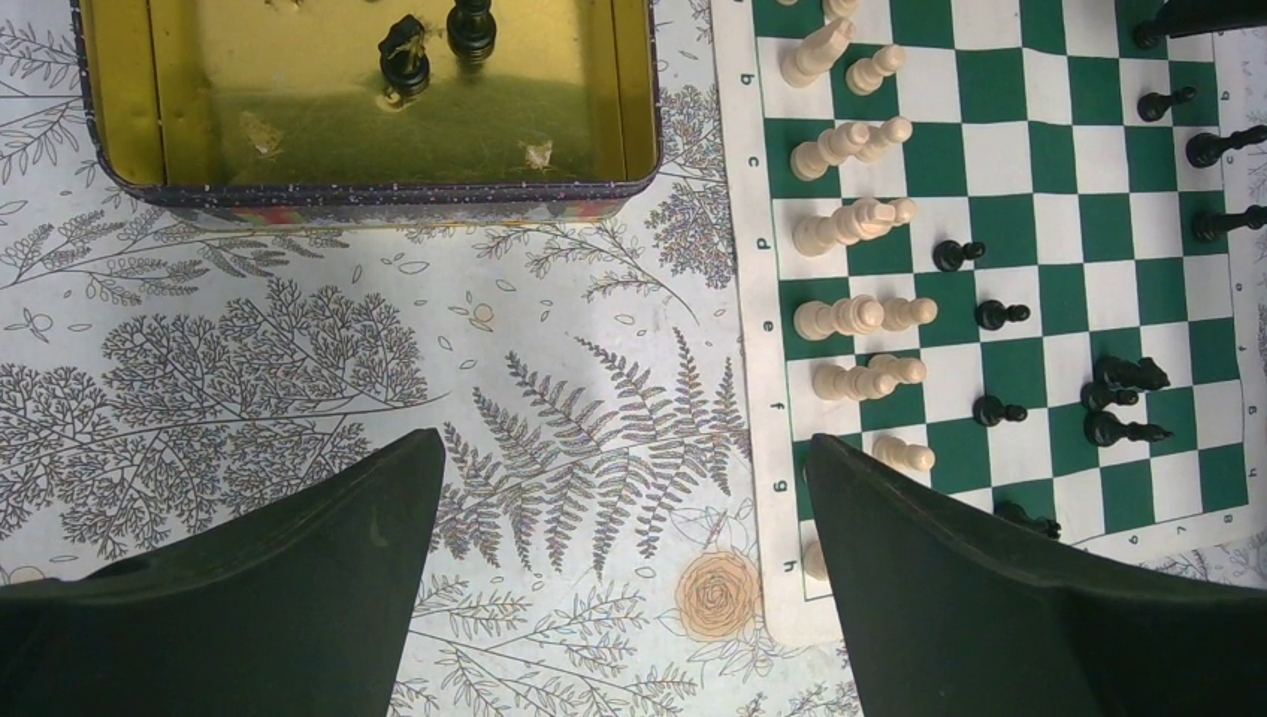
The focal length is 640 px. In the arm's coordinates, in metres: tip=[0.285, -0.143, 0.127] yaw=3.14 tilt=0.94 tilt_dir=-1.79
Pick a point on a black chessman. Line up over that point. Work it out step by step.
Black chessman: pixel (1106, 429)
Going straight down, the gripper lands at: (548, 420)
Gap right in the image ~ 0.292 m
Gap up in the image ~ -0.009 m
Image right, in the arm's axes = (cos(yaw), sin(yaw)) = (cos(3.14), sin(3.14)) = (-1.000, 0.002)
Image up, in the arm's axes = (-sin(yaw), cos(yaw)) = (-0.002, -1.000)
Move = gap right * image right + gap up * image up = 0.292 * (-1.000, 0.002) + (-0.009) * (-0.002, -1.000) = (-0.292, 0.010) m
New position = tip + move = (0.285, -0.143) + (-0.292, 0.010) = (-0.007, -0.133) m
Distance to move = sqrt((-0.292)**2 + 0.010**2) = 0.292 m
Already lined up (within 0.02 m)? 0.292 >= 0.02, so no
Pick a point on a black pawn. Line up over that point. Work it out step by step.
Black pawn: pixel (952, 253)
Going straight down, the gripper lands at: (548, 420)
Gap right in the image ~ 0.193 m
Gap up in the image ~ 0.079 m
Image right, in the arm's axes = (cos(yaw), sin(yaw)) = (cos(3.14), sin(3.14)) = (-1.000, 0.002)
Image up, in the arm's axes = (-sin(yaw), cos(yaw)) = (-0.002, -1.000)
Move = gap right * image right + gap up * image up = 0.193 * (-1.000, 0.002) + 0.079 * (-0.002, -1.000) = (-0.193, -0.079) m
New position = tip + move = (0.285, -0.143) + (-0.193, -0.079) = (0.092, -0.222) m
Distance to move = sqrt((-0.193)**2 + (-0.079)**2) = 0.209 m
Already lined up (within 0.02 m)? 0.209 >= 0.02, so no
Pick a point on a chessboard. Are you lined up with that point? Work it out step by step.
Chessboard: pixel (1036, 171)
Going straight down, the gripper lands at: (548, 420)
Gap right in the image ~ 0.253 m
Gap up in the image ~ 0.127 m
Image right, in the arm's axes = (cos(yaw), sin(yaw)) = (cos(3.14), sin(3.14)) = (-1.000, 0.002)
Image up, in the arm's axes = (-sin(yaw), cos(yaw)) = (-0.002, -1.000)
Move = gap right * image right + gap up * image up = 0.253 * (-1.000, 0.002) + 0.127 * (-0.002, -1.000) = (-0.253, -0.126) m
New position = tip + move = (0.285, -0.143) + (-0.253, -0.126) = (0.032, -0.269) m
Distance to move = sqrt((-0.253)**2 + (-0.126)**2) = 0.283 m
Lined up (within 0.02 m)? 0.283 >= 0.02, so no
